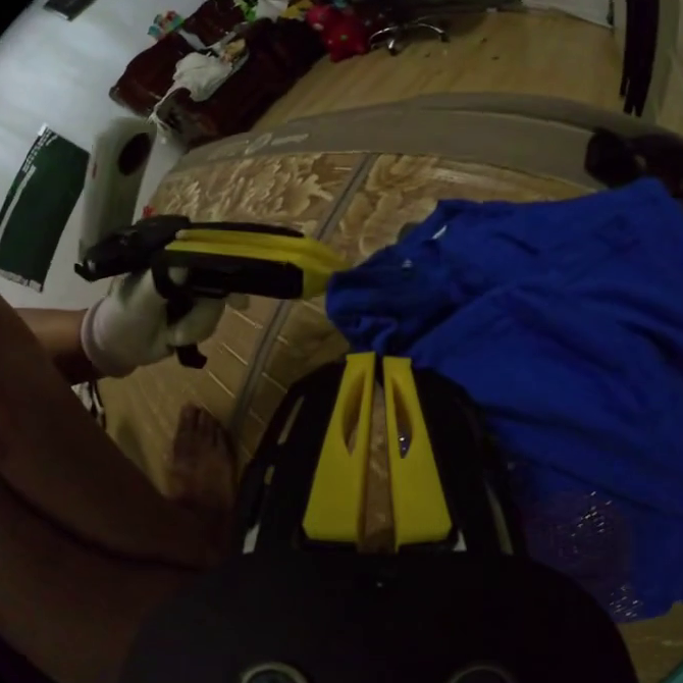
How far is the spot at (273, 195) from me, looking through this camera? Give it in centimetres. No need to be exact. 50 cm.
Has the spot at (347, 191) got more than 100 cm of space between it and the camera? Return a boolean. False
How far back from the lens is the spot at (260, 406)? Give it in centimetres. No need to be exact. 39 cm.
